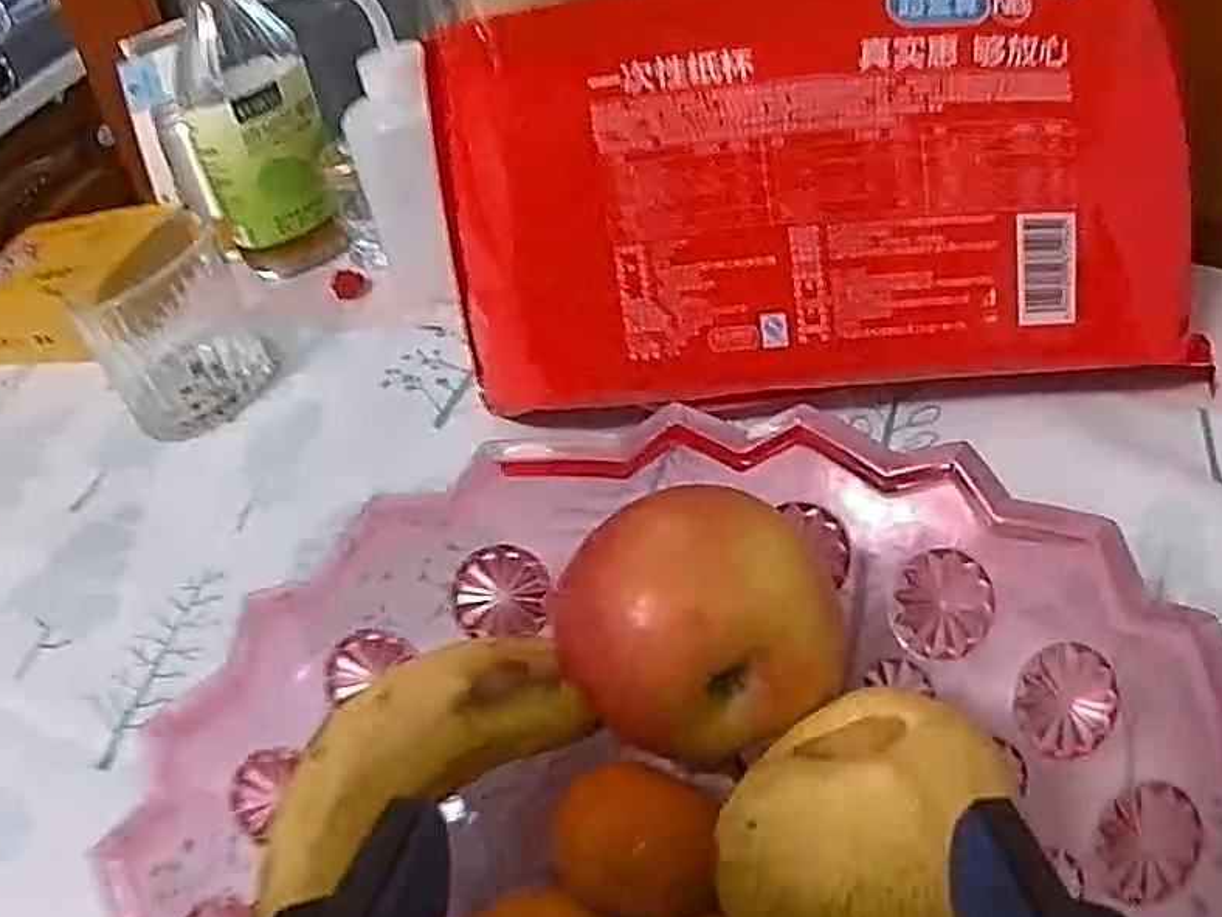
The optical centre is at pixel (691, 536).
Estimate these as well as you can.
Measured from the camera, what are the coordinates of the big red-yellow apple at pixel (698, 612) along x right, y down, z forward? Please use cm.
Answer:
(0.0, 1.1, 21.5)
